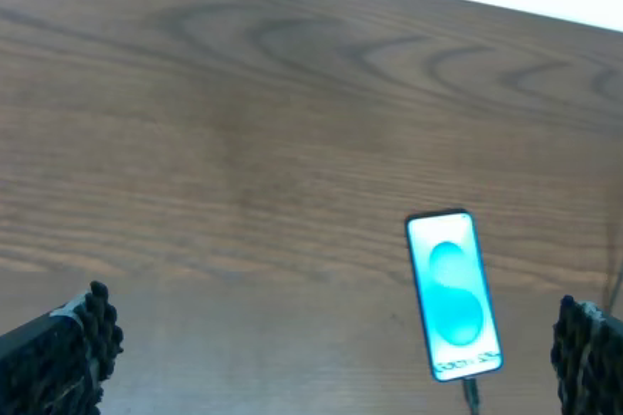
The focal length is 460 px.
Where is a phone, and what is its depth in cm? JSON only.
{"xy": [447, 267], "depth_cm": 46.8}
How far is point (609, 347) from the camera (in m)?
0.081
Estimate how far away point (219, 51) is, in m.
0.479
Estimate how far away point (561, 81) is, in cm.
58.9
